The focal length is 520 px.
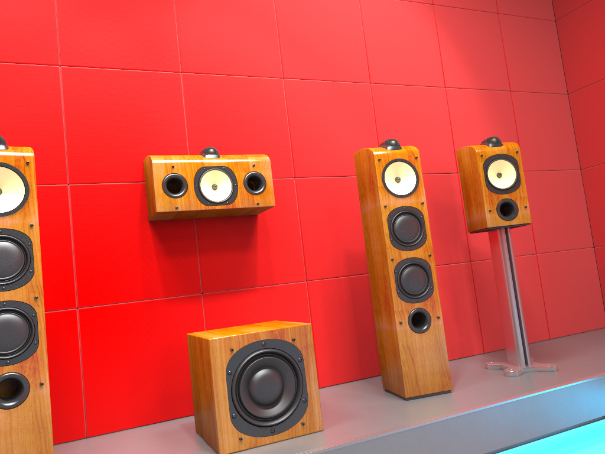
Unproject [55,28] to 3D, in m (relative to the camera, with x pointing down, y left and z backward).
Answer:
(-0.83, 1.03, -2.18)

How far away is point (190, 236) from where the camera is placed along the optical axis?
90.2 inches

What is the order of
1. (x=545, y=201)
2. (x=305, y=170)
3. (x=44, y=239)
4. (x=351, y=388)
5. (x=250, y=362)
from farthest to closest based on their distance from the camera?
(x=545, y=201) → (x=305, y=170) → (x=351, y=388) → (x=44, y=239) → (x=250, y=362)

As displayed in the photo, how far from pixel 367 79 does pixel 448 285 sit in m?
1.18

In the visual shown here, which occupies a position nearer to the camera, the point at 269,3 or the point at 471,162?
the point at 471,162

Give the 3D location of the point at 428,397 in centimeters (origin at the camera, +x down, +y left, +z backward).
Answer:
(67, -49, -205)

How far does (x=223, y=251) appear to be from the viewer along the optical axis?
7.68 feet

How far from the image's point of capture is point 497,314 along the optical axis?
292 cm

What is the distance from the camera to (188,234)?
2.29 metres

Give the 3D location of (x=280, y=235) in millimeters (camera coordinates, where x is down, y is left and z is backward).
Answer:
(40, 104, -2460)

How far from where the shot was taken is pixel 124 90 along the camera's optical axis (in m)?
2.26

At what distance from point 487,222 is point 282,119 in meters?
1.07

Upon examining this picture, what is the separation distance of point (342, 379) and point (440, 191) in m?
1.15

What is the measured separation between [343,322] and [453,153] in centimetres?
117

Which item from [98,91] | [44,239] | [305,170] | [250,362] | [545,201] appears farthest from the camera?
[545,201]

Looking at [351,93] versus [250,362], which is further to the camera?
[351,93]

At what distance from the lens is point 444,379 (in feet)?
6.81

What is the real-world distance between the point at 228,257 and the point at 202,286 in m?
0.17

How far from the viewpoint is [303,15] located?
2.68 meters

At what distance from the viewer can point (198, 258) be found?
2.30 metres

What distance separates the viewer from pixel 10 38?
2108 mm

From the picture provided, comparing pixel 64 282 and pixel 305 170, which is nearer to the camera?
pixel 64 282

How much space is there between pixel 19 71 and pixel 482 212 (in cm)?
203
